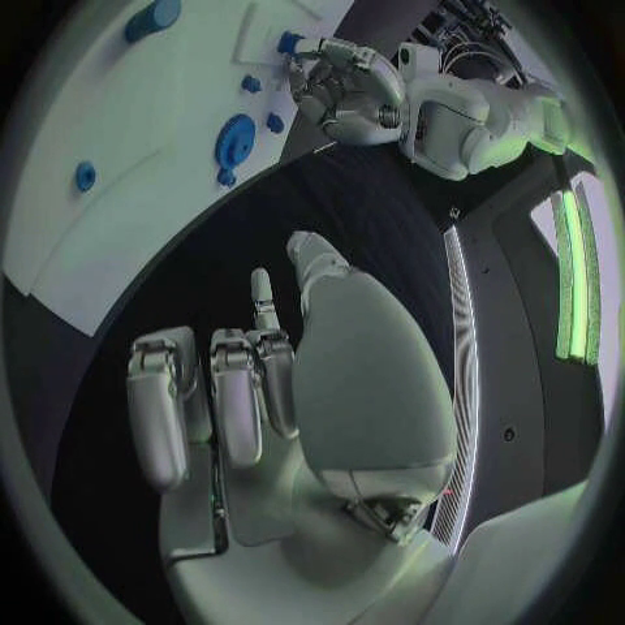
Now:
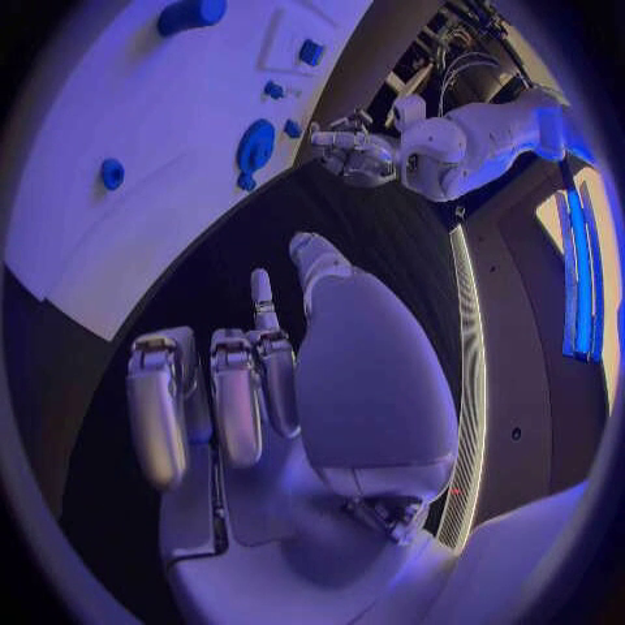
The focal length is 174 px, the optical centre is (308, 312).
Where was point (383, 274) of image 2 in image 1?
[375, 274]
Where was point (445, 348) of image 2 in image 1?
[439, 349]
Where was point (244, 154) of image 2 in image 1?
[222, 149]
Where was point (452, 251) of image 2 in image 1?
[446, 252]
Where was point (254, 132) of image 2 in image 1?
[232, 127]
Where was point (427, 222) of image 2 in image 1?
[421, 223]
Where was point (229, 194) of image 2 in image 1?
[210, 191]
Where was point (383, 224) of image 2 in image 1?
[376, 224]
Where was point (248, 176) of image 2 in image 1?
[228, 172]
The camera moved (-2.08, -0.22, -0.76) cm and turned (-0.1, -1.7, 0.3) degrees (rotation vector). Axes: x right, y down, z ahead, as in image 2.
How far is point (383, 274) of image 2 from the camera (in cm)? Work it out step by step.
Same point in image 1: (375, 274)
Lens distortion: small
Corrected for the turn = (375, 274) rotated by (0.1, 1.7, -0.3) degrees = (381, 273)
Disparity in x = 381 - 383 = -2 px, too small to triangulate
Depth ≈ 96.3 cm
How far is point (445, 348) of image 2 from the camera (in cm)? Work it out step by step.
Same point in image 1: (439, 349)
Lens distortion: too large to triangulate
Depth ≈ 104.9 cm
